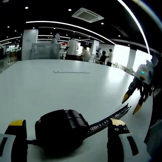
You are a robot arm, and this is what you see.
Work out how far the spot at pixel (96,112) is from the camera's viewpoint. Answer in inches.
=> 7.8 inches
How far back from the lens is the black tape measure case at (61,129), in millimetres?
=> 65 millimetres
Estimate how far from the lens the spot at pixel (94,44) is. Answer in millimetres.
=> 5556 millimetres
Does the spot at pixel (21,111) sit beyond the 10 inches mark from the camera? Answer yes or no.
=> no
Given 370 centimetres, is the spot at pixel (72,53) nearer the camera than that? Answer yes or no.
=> yes
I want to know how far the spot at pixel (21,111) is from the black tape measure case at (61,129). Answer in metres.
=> 0.154 metres
